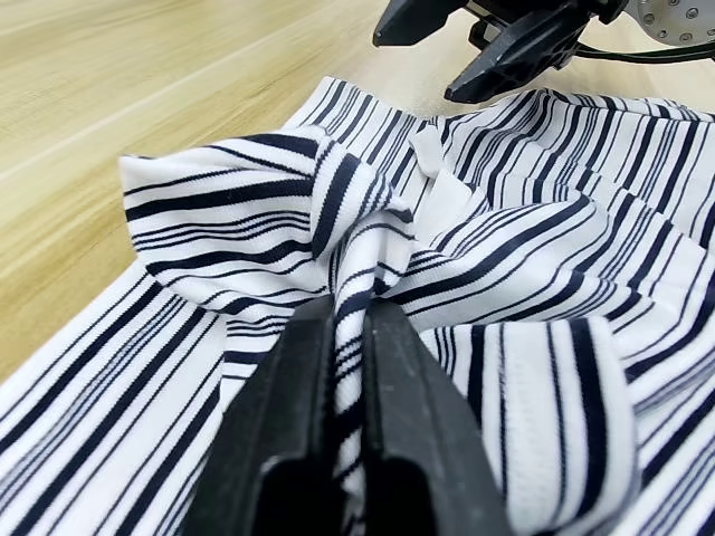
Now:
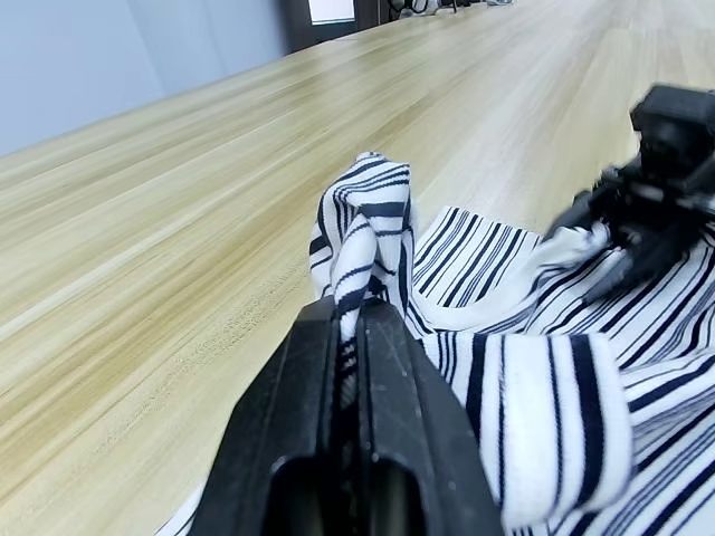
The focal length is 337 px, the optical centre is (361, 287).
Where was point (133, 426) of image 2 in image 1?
out of view
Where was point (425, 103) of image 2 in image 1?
out of view
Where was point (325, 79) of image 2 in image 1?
out of view
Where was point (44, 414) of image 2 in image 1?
out of view
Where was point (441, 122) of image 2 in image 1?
out of view
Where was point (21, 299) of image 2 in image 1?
out of view
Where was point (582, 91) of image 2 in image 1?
out of view
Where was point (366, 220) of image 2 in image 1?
moved
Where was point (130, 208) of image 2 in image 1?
out of view
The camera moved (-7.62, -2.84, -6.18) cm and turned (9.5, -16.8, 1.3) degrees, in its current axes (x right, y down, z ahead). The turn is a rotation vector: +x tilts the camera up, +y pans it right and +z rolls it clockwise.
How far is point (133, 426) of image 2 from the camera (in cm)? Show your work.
In image 1: out of view, so can't triangulate
Depth ≈ 18.2 cm
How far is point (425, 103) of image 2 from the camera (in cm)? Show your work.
In image 1: out of view, so can't triangulate
Depth ≈ 54.8 cm
